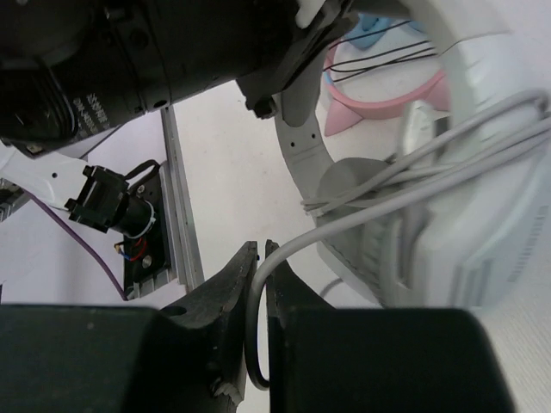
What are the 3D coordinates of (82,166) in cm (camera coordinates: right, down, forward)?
(-25.4, -5.9, 43.8)

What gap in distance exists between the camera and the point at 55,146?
0.421 feet

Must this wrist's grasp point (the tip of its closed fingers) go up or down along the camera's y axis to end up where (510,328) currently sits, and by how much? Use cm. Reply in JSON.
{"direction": "down", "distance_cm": 7.9}

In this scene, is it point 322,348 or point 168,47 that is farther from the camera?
point 168,47

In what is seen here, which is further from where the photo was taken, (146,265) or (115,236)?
(115,236)

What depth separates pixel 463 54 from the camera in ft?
0.425

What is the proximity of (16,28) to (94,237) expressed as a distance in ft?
1.994

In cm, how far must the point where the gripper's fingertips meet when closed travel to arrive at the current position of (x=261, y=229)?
29.3

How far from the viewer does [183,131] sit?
2.034ft

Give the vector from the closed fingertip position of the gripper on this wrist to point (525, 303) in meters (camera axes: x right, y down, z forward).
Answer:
(0.212, 0.059, 0.126)

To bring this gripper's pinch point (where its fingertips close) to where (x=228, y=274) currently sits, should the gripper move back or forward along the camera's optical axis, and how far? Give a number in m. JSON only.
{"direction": "back", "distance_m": 0.048}

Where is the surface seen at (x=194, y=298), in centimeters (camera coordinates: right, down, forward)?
(-2.0, 2.1, 8.3)

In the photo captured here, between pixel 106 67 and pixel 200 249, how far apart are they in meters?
0.383

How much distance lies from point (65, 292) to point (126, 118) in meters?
0.605

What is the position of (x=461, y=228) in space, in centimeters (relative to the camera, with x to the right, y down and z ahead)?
(7.9, 0.7, 14.2)

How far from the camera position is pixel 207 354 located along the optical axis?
0.050m

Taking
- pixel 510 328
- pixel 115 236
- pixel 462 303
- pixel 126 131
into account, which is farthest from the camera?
pixel 126 131

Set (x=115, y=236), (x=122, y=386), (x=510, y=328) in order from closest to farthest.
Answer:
(x=122, y=386) → (x=510, y=328) → (x=115, y=236)

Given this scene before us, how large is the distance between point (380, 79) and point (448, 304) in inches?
13.89

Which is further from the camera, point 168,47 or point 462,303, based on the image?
point 462,303

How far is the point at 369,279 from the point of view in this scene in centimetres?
21.3

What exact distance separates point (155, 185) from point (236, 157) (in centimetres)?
16.4

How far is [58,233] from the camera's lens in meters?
0.705

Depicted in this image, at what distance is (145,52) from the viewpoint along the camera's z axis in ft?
0.396

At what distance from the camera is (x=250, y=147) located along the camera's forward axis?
51.4cm

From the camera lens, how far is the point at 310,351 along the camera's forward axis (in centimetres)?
3.1

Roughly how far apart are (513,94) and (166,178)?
0.546 metres
